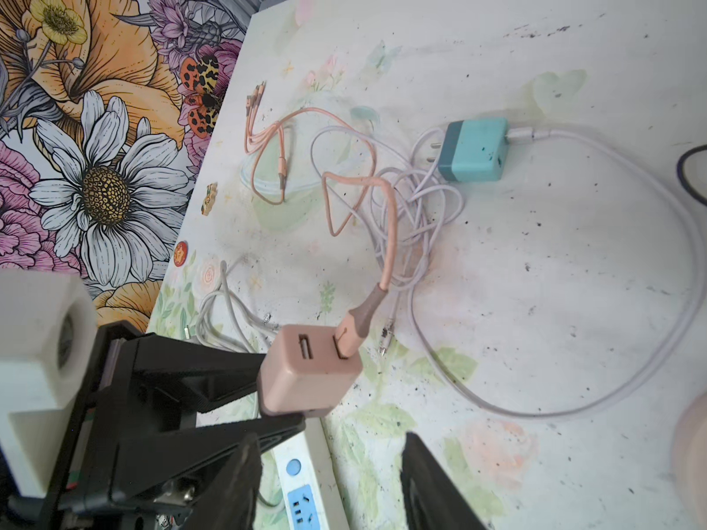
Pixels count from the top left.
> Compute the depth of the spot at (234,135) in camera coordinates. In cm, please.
54.9cm
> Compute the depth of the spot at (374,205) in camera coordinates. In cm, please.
32.6cm
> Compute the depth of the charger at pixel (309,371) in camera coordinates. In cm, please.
12.5cm
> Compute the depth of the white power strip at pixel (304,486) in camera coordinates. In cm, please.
26.6cm
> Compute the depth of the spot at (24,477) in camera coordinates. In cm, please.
9.5cm
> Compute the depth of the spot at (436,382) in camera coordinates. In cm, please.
25.0cm
